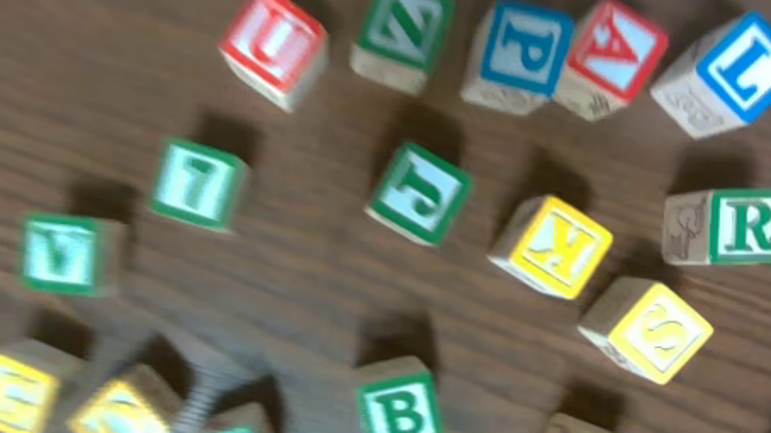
Q1. Which side of the yellow cube near 552,245 is the yellow-framed cube near 123,420 not on, right or left?
A1. Right

Q2. If the arm must grab whichever item is horizontally nearer the left edge of the image, which does it take, the green-edged cube near 425,189 or the yellow-framed cube near 123,420?
A2. The yellow-framed cube

Q3. A horizontal line sweeps down the photo from the top edge. Which of the yellow cube near 552,245 or the yellow-framed cube near 123,420 does it touch first?
A3. The yellow cube

Q4. Numbering them 1 and 2 from the left in this photo, which gets number 1, the green-edged cube near 425,189 or the yellow cube near 552,245?
A4. The green-edged cube

Q5. Cutting away the image from the top down, is the yellow-framed cube near 123,420 gone before the green-edged cube near 425,189?
A5. No

